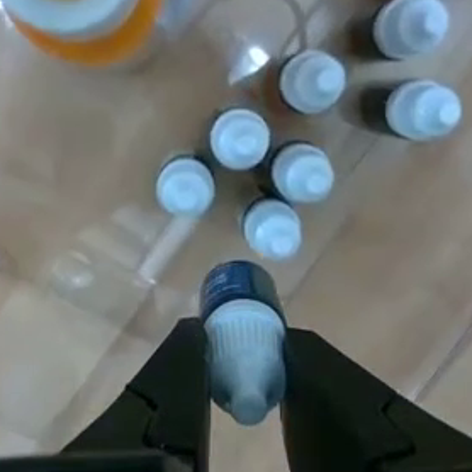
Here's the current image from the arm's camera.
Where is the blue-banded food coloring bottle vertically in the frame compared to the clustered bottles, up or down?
down
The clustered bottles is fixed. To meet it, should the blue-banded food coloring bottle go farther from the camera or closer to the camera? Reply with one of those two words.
farther
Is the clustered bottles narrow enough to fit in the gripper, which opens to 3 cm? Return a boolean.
true
